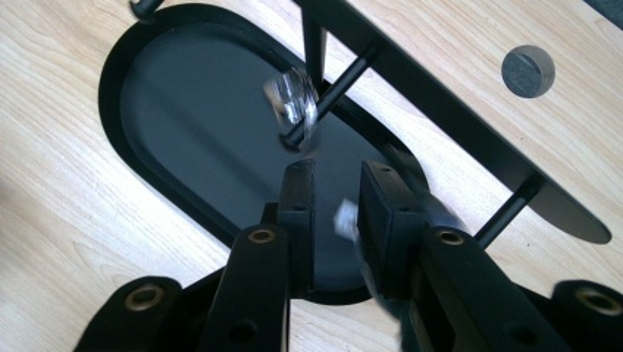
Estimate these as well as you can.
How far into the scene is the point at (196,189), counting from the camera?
That's 28.1 centimeters.
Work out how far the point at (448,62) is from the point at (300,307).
approx 25.9 centimeters
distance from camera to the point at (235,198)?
Roughly 28.2 centimeters.
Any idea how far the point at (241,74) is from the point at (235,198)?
roughly 11.1 centimeters
